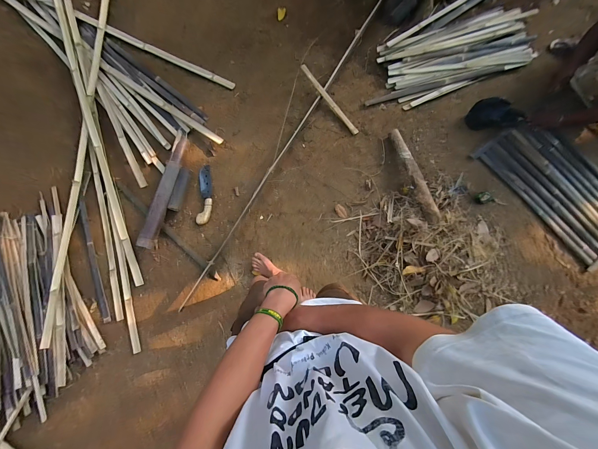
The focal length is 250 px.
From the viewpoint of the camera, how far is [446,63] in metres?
1.721

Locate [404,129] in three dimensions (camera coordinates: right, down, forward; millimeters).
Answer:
(676, -607, 1621)

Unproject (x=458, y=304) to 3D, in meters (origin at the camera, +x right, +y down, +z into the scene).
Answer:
(0.838, 0.418, 1.327)

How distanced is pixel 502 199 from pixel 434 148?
1.701ft

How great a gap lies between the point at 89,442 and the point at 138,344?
1.720ft

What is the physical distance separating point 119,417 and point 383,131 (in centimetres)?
221.9

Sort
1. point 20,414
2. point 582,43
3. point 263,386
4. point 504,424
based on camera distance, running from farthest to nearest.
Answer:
point 582,43 → point 20,414 → point 263,386 → point 504,424

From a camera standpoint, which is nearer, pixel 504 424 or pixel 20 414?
pixel 504 424

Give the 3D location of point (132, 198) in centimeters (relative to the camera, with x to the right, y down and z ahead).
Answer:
(-101.3, -15.8, 154.0)

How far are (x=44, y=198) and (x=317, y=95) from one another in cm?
182.9

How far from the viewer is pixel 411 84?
5.558 ft

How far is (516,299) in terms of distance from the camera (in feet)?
4.686

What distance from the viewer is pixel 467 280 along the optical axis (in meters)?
1.374

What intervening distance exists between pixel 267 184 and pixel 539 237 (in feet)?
5.489

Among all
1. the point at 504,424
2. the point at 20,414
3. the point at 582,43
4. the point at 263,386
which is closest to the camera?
the point at 504,424

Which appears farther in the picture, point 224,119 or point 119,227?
point 224,119

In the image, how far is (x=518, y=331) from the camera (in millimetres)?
250

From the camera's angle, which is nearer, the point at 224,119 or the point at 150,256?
the point at 150,256

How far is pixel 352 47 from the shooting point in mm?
1809

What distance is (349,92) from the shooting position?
1.691 meters

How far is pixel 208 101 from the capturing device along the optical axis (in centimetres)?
171.4

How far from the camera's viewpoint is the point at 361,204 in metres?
1.504

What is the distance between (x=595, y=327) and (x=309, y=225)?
171.2 cm
